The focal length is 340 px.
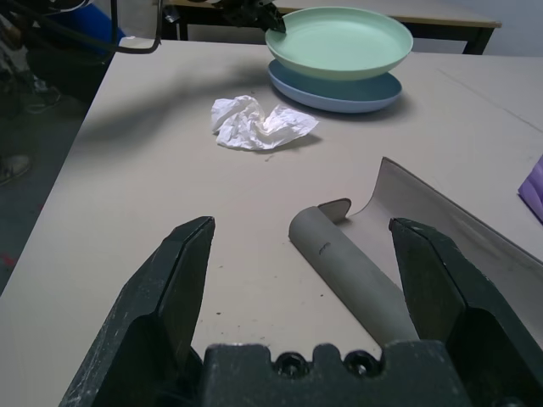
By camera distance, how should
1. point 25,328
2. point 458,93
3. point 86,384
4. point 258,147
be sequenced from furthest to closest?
point 458,93, point 258,147, point 25,328, point 86,384

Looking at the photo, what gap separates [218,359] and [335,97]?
43.9 cm

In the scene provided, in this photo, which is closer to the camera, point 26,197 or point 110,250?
point 110,250

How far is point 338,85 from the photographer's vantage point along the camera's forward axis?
479 millimetres

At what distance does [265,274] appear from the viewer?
0.224m

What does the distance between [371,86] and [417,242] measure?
44.1cm

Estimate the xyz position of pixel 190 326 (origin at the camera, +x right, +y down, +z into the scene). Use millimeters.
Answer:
(-22, 36, 97)

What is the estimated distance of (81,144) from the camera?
0.319m

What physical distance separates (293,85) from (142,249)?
33.1 centimetres

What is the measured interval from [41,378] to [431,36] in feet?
5.141

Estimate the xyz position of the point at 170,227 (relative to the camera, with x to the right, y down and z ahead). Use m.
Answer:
(-0.069, 0.018, 0.247)

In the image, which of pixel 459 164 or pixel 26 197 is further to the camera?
pixel 26 197

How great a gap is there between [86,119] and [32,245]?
183 mm

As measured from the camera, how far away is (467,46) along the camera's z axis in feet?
4.715

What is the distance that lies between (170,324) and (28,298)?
160mm

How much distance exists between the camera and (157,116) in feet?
1.232

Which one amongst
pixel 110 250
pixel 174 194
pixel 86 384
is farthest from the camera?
pixel 174 194

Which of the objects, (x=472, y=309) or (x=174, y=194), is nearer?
(x=472, y=309)

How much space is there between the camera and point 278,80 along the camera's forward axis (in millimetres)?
430

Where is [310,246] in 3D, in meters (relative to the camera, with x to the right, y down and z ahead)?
(0.030, 0.029, 0.228)

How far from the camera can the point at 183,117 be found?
0.380 metres

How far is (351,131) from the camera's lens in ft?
1.317

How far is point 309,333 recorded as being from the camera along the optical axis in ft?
0.638
